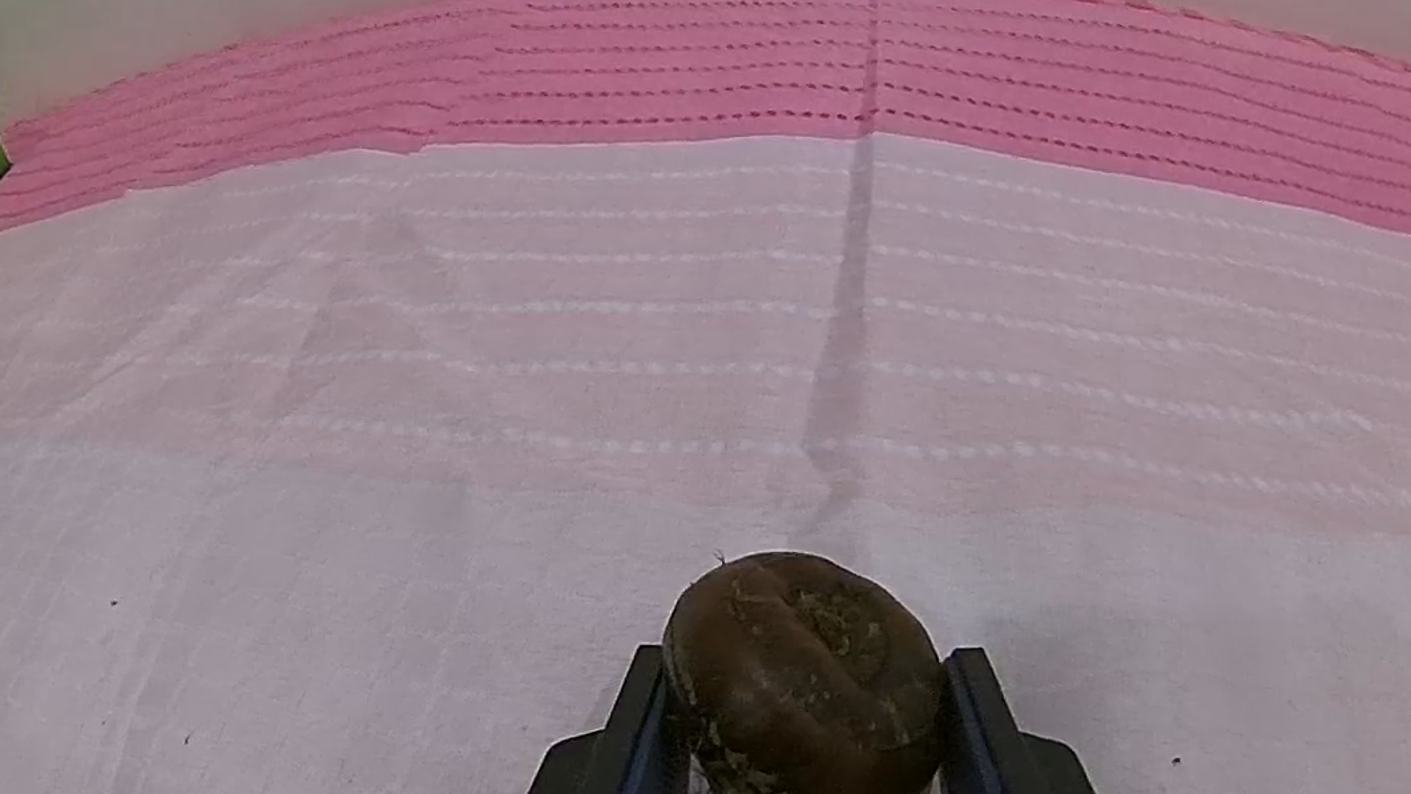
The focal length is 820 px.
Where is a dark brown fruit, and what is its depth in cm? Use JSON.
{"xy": [802, 674], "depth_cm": 9.7}
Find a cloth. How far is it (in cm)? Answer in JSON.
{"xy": [1342, 458], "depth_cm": 15.3}
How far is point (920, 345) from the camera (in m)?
0.17
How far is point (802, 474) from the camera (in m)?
0.15
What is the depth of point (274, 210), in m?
0.21
